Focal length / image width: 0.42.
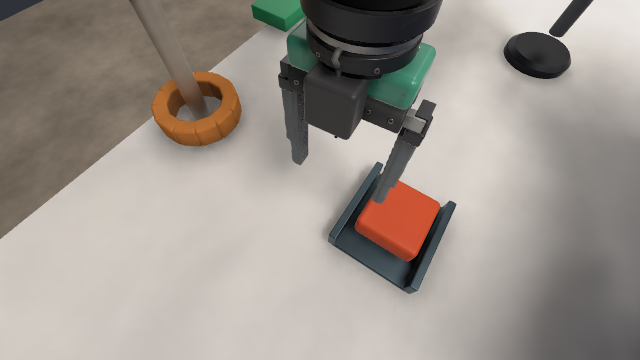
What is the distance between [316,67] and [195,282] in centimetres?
27.7

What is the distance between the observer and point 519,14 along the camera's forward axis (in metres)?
0.578

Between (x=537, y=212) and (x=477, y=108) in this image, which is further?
(x=477, y=108)

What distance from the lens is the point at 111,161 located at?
386 mm

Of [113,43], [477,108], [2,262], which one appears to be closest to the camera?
[2,262]

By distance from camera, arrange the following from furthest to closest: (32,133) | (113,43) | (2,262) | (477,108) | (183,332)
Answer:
(113,43) → (32,133) → (477,108) → (2,262) → (183,332)

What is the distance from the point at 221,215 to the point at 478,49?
536mm

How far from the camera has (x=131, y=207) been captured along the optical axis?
355 millimetres

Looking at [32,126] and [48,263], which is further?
[32,126]

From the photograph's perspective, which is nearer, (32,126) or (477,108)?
(477,108)

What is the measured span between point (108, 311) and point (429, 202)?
0.368 meters

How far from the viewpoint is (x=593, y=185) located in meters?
0.389

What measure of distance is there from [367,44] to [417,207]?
8.69 inches

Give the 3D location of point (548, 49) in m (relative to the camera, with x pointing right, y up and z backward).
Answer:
(0.405, 0.231, -0.495)

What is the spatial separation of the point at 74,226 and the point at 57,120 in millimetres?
1490

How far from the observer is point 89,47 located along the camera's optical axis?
5.397 feet

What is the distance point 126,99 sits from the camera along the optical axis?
1.463 metres

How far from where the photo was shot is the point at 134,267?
320 millimetres

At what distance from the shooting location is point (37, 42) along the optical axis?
1.654 m

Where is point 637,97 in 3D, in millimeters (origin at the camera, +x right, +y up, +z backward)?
(537, 140, -473)

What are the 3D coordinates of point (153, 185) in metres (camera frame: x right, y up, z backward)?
(-0.221, -0.007, -0.370)

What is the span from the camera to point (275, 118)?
0.430 metres

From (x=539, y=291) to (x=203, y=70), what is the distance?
1.725 m
